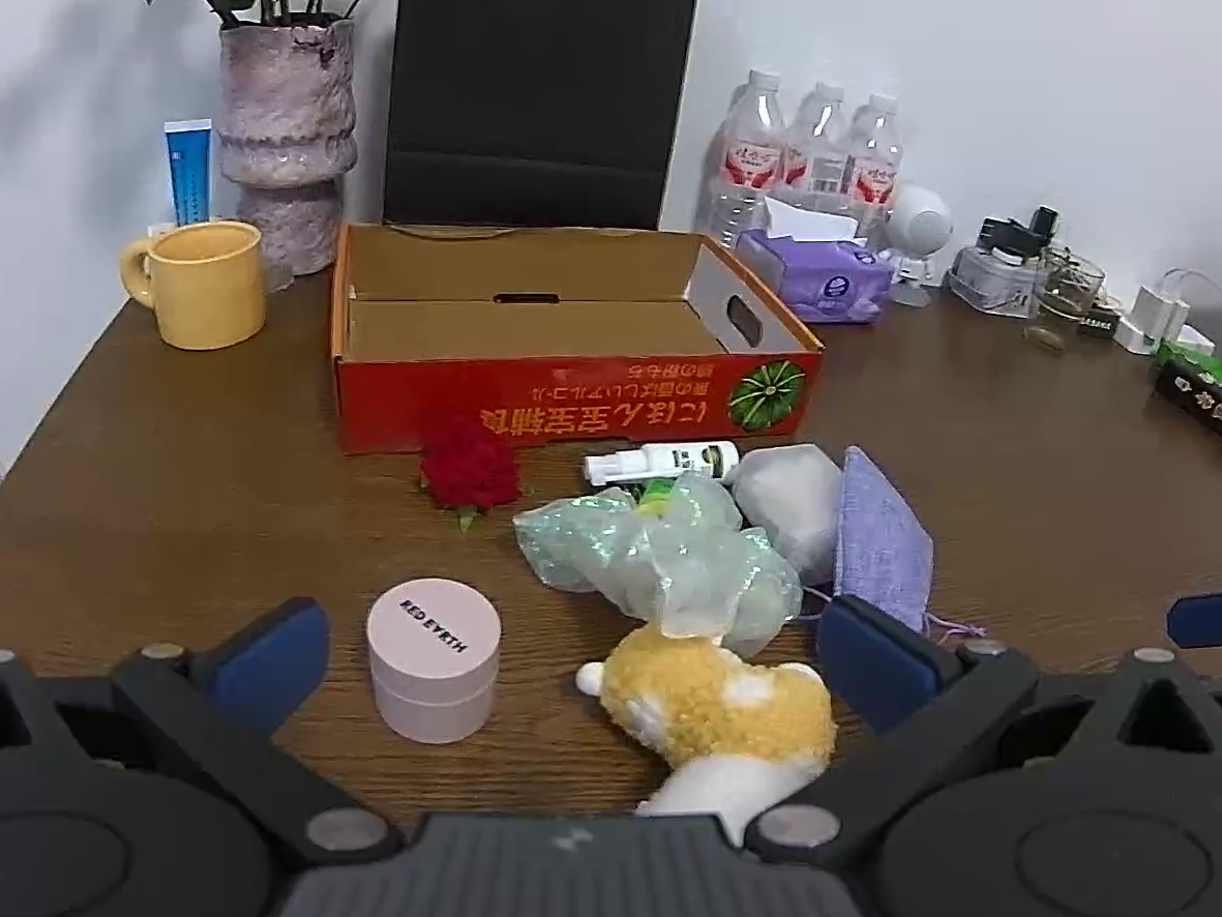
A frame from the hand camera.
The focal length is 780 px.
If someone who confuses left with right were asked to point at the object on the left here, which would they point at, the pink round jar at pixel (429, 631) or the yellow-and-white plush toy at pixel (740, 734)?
the yellow-and-white plush toy
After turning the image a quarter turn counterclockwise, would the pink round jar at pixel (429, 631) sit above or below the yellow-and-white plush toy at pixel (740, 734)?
below
